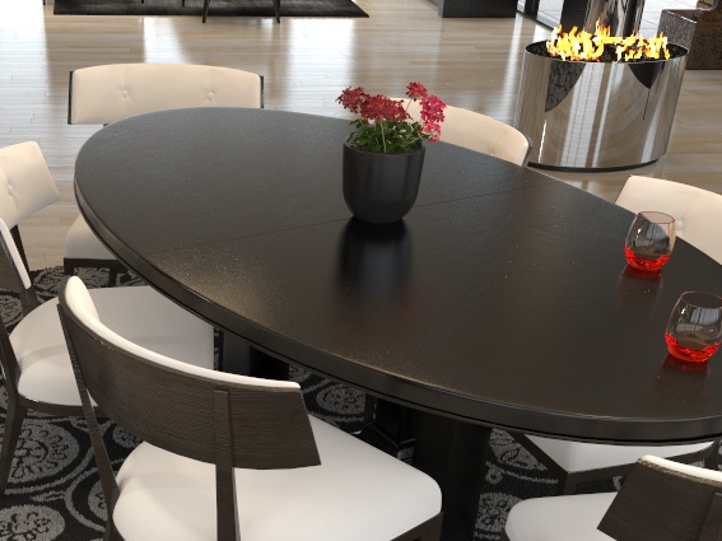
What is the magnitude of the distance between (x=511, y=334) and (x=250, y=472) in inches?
22.6

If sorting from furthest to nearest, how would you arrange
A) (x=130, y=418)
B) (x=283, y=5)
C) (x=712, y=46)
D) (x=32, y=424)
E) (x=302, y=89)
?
(x=283, y=5) → (x=712, y=46) → (x=302, y=89) → (x=32, y=424) → (x=130, y=418)

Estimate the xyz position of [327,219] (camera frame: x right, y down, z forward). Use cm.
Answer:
(-8, -11, 263)

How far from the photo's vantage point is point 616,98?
572 cm

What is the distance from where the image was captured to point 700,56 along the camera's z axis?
8.26 metres

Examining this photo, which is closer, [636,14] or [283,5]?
[636,14]

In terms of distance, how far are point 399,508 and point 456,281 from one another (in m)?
0.47

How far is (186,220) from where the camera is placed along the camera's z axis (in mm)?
2560

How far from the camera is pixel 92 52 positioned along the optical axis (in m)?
7.77

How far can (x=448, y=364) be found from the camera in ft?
6.48

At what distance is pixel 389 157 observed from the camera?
2535 mm

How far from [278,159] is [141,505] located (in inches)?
46.6

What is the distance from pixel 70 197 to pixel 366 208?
2757 millimetres

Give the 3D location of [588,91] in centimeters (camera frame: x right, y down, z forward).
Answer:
(106, -83, 568)

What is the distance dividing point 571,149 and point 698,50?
114 inches

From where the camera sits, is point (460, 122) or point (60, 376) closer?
point (60, 376)

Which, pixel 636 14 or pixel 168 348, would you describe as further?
pixel 636 14

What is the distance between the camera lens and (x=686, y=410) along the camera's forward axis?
1883 millimetres

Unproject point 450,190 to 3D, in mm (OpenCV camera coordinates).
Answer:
(216, -192, 2890)

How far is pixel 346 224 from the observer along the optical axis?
2607 millimetres

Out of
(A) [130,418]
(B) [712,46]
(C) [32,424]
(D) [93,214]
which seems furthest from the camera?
(B) [712,46]

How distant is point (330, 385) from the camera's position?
11.5 ft

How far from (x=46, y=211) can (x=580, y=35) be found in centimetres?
266
